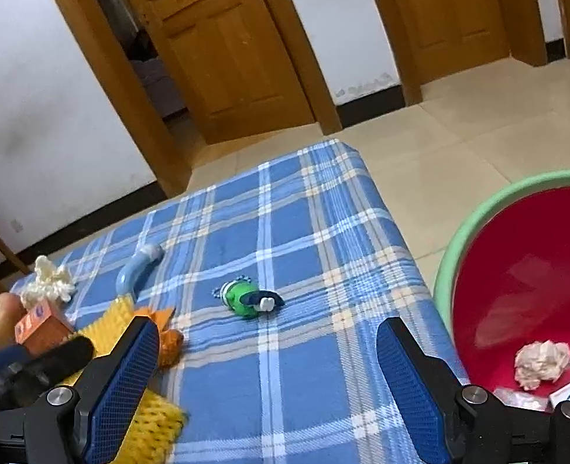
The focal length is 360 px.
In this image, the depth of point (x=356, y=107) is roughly 66 inches.
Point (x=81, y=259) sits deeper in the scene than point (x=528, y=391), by 4 inches.
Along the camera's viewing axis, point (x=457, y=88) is 64 inches out.
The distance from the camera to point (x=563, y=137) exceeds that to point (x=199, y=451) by 34 inches.
